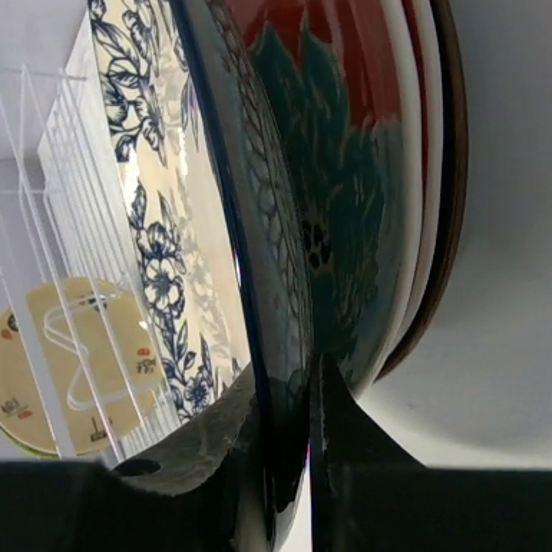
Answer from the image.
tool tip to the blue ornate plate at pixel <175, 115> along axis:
11.5 centimetres
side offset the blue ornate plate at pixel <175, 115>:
5.1 centimetres to the left
